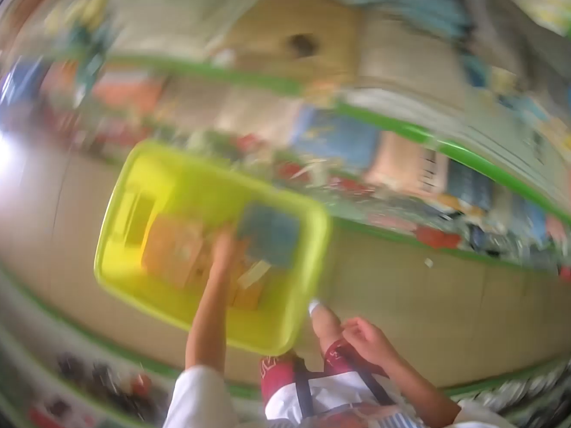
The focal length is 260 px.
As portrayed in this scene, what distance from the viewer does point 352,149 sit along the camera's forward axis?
56.2 centimetres

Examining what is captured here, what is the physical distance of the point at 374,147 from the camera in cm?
56.5

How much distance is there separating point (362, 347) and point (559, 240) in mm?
1162

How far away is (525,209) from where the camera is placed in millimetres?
631

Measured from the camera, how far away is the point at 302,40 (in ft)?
0.884

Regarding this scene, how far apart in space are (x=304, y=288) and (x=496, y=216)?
62.9cm

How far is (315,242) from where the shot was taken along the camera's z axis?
0.634m

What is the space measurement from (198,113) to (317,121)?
0.318 m

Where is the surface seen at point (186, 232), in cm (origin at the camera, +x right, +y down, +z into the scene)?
(-32.6, 6.0, 81.9)

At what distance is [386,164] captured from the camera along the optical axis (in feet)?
1.868

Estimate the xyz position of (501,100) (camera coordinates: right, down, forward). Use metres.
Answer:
(0.458, -0.250, 0.388)

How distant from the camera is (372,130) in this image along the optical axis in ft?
1.782

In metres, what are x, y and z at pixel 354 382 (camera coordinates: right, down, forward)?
(0.147, 0.410, 0.527)

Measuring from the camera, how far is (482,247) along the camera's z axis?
3.202 feet

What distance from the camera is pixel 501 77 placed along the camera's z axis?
0.333 m

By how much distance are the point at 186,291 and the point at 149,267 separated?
144 millimetres

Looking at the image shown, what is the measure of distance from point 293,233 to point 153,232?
1.530ft
